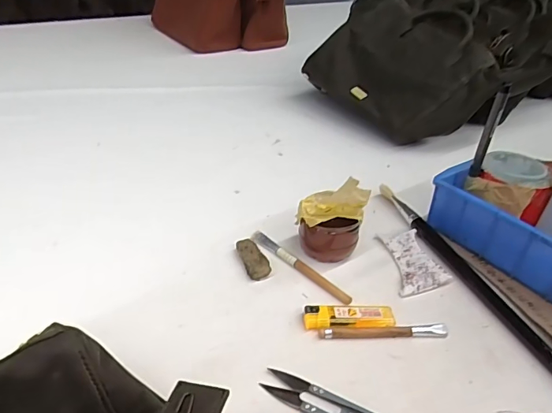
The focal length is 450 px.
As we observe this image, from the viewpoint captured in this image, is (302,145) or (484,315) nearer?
(484,315)

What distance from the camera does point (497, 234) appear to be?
45.4cm

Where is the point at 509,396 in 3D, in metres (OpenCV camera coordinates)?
(0.180, 0.147, 0.347)

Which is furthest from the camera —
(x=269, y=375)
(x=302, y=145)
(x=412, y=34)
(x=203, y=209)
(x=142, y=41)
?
(x=142, y=41)

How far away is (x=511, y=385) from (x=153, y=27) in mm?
1062

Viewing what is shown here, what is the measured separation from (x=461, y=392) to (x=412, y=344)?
51mm

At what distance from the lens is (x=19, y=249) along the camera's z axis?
1.458 feet

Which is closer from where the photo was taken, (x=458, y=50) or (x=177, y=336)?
(x=177, y=336)

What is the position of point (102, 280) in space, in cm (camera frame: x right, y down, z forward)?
(-16.3, 6.9, 42.2)

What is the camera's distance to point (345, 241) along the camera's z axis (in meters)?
0.459

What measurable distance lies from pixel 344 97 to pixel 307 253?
0.360 meters

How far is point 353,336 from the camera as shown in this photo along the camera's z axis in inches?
14.94

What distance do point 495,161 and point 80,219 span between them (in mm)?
483

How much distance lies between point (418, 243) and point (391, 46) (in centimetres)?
40.3

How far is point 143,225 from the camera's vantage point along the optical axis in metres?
0.496

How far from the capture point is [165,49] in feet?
3.303

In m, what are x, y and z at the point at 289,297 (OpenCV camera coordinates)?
(0.012, 0.084, 0.415)

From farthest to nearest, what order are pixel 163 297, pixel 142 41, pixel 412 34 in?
pixel 142 41
pixel 412 34
pixel 163 297

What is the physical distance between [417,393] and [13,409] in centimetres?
27.0

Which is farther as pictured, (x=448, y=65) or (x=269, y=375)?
(x=448, y=65)

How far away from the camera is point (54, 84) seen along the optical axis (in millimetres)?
813

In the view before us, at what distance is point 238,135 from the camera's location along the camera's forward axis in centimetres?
69.1

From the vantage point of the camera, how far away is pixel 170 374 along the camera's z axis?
34.4cm
